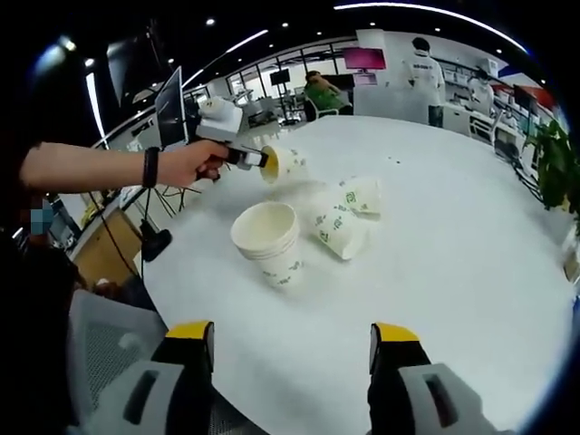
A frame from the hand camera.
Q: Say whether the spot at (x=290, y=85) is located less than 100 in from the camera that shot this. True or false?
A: False
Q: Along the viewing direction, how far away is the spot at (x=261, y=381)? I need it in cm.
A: Looks like 16.6 cm.
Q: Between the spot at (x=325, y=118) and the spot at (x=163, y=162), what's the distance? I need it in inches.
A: roughly 38.3 in
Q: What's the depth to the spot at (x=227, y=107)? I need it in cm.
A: It's about 24.4 cm away.
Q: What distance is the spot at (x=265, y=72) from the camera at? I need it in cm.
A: Roughly 392.9 cm.
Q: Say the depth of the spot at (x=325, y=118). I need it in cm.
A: Its depth is about 93.9 cm.
